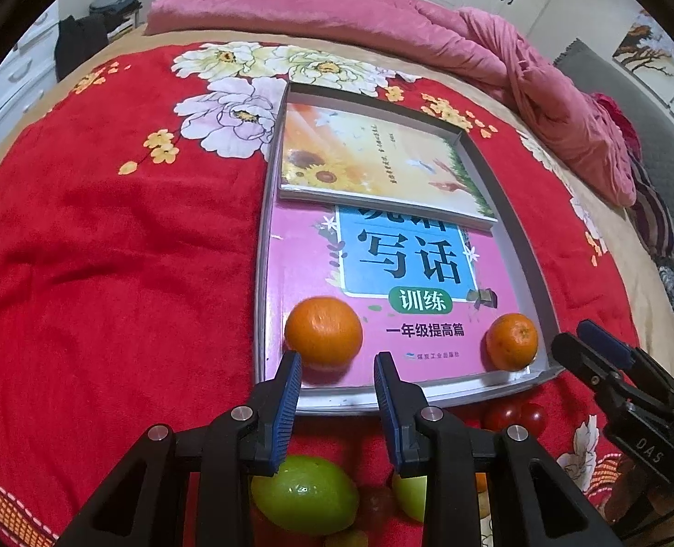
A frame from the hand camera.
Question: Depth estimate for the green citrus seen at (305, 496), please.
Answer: approximately 9.5 centimeters

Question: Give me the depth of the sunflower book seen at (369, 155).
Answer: approximately 24.6 centimeters

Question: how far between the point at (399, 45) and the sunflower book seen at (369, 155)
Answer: approximately 48.6 centimeters

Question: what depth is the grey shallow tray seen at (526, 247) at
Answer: approximately 22.2 centimeters

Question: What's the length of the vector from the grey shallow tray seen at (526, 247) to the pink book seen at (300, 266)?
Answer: approximately 20.5 centimeters

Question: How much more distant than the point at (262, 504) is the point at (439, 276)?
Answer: approximately 11.2 centimeters

